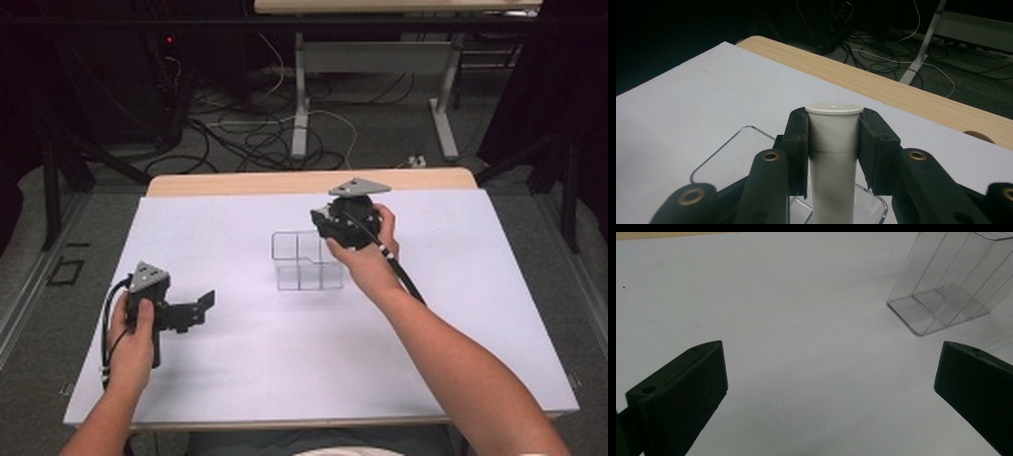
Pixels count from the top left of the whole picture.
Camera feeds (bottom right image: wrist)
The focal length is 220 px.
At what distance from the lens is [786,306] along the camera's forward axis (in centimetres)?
23.4

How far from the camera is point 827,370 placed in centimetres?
18.9

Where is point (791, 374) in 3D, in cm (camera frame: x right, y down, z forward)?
(-2.0, 2.5, 18.3)

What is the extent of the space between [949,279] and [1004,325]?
0.447ft

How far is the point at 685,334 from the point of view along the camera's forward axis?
0.639 feet

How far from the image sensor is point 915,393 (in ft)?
0.606

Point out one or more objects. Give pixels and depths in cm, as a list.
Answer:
- organizer (953,282): 18.5 cm

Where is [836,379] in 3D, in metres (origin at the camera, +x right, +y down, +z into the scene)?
(0.019, 0.030, 0.185)

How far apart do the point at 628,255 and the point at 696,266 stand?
0.259ft

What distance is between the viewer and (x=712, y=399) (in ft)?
0.249

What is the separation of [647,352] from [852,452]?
0.591ft

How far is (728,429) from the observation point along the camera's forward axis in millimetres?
148

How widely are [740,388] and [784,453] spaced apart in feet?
0.195

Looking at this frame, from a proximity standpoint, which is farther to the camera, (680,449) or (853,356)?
(853,356)

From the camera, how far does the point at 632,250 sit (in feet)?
0.867

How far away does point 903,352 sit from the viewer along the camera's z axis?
0.212m

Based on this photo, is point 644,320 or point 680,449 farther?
point 644,320

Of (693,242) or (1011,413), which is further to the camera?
(693,242)
